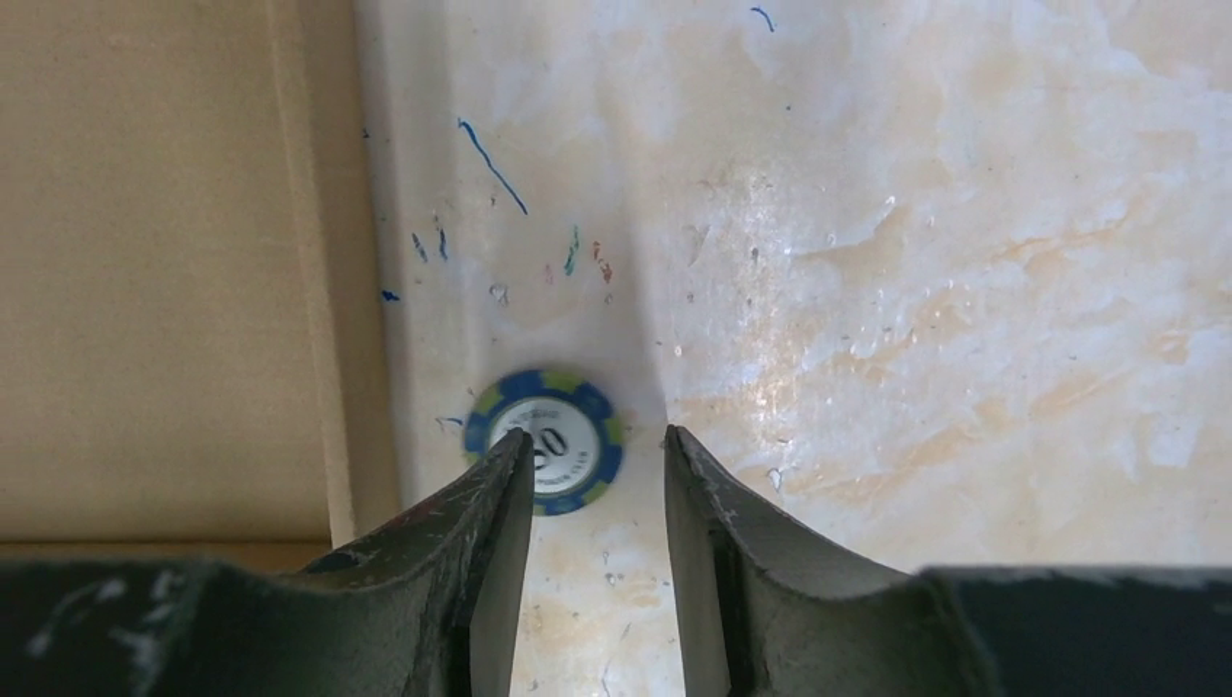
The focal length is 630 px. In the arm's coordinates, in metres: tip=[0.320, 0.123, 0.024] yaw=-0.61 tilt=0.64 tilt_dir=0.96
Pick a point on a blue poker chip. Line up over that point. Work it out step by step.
Blue poker chip: at (545, 402)
Where the gripper would land: (600, 427)
Offset right in the picture ≈ -0.013 m
Offset up in the picture ≈ 0.007 m
Picture right, in the arm's axes = (cos(yaw), sin(yaw)) = (cos(-0.61), sin(-0.61)) = (0.820, -0.573)
Picture up, in the arm's axes = (-sin(yaw), cos(yaw)) = (0.573, 0.820)
Move = offset right × picture right + offset up × picture up = -0.013 × (0.820, -0.573) + 0.007 × (0.573, 0.820) = (-0.007, 0.013) m
Goal = tip + move = (0.320, 0.123) + (-0.007, 0.013) = (0.313, 0.136) m
Length of the move = √((-0.007)² + 0.013²) = 0.015 m
Lined up before the move (within 0.02 m)? 0.015 < 0.02, so yes
